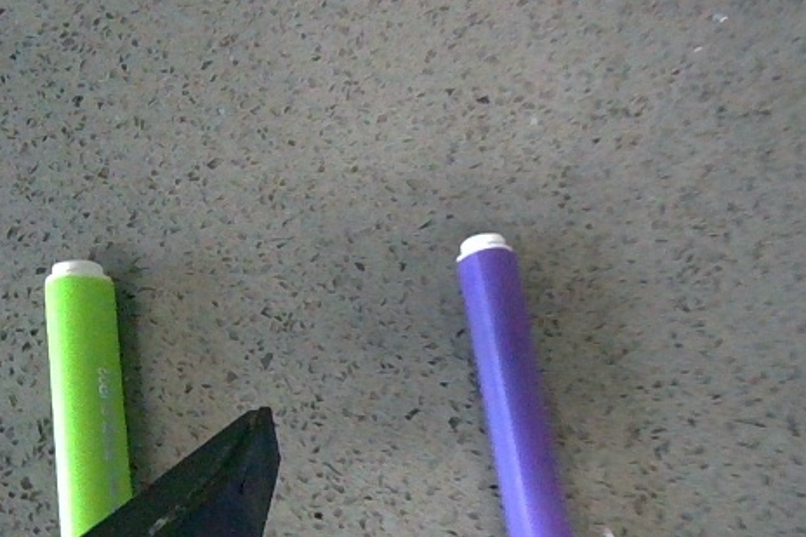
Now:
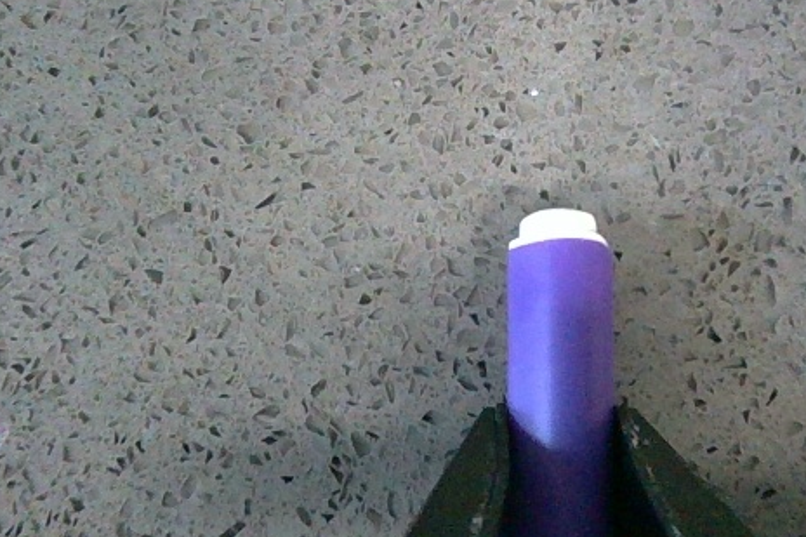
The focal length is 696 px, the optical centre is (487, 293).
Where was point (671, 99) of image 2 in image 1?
[657, 177]
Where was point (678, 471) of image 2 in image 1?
on the gripper
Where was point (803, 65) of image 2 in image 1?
[732, 159]
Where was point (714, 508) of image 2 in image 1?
on the gripper
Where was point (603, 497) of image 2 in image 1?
on the gripper
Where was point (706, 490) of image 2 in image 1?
on the gripper
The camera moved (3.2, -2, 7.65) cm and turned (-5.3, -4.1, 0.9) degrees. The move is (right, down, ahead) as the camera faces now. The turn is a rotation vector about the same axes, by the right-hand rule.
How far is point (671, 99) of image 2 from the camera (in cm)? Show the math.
Match in image 1: (657, 177)
Lens distortion: small
Without the rotation = (657, 177) rotated by (5.3, 4.1, -0.9) degrees = (712, 103)
Parallax in x = 712 - 671 = 41 px
Pixels from centre = 712 - 487 = 225 px
Depth = (focal length * move right - pixels from centre * move ahead) / parallax = (696 * 3.2 - 225 * 7.65) / 41 = (2227.2 - 1721.25) / 41 = 505.95 / 41 = 12.3 cm
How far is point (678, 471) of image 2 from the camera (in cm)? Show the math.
Match in image 1: it moves with the camera, so can't triangulate
Estimated depth ≈ 8.5 cm
